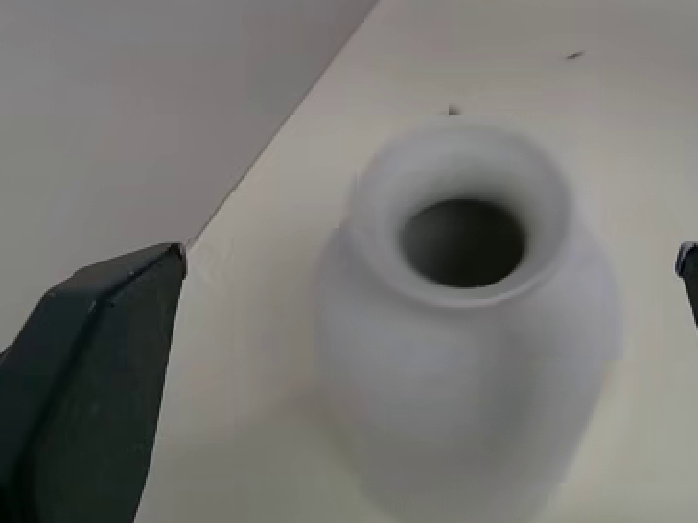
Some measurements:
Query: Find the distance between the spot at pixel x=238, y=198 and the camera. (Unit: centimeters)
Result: around 34.7 centimetres
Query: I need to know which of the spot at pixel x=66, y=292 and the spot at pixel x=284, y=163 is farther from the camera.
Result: the spot at pixel x=284, y=163
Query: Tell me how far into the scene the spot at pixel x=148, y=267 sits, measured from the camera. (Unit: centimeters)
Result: around 9.1 centimetres
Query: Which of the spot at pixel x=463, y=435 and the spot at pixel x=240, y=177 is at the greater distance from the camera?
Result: the spot at pixel x=240, y=177
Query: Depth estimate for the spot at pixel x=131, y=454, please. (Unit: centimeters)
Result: around 8.2 centimetres
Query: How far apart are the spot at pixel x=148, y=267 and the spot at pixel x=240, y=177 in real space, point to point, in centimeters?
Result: around 26.8 centimetres
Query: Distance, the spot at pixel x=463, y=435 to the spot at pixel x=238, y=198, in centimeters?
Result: around 19.3 centimetres
